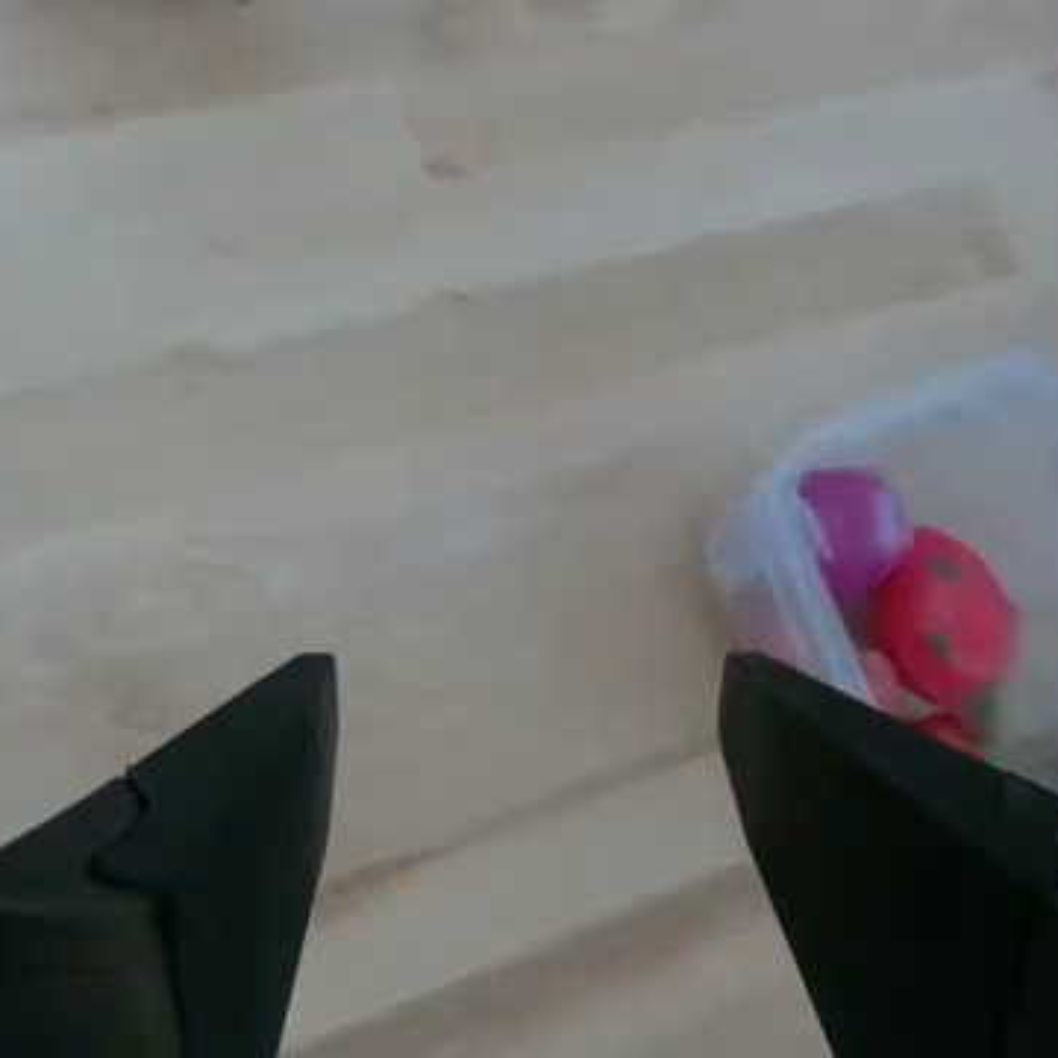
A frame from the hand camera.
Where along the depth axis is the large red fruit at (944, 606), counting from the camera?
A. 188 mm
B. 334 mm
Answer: B
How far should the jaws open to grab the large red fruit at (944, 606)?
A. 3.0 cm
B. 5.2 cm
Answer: B
